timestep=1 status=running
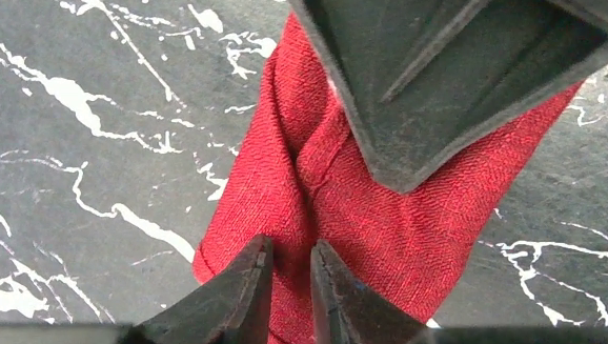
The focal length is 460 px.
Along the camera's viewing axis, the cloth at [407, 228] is 0.14 metres out.
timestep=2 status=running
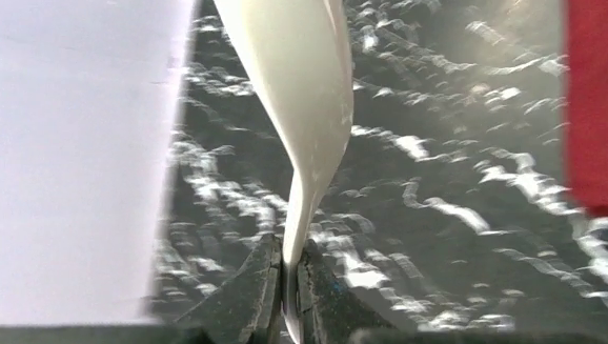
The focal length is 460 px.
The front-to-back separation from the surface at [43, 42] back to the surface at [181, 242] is 0.12 metres.
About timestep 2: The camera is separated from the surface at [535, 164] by 0.31 metres.
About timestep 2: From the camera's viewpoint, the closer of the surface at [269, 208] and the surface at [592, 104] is the surface at [592, 104].
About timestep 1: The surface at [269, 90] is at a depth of 0.14 metres.
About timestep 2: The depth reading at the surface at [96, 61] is 0.55 metres.
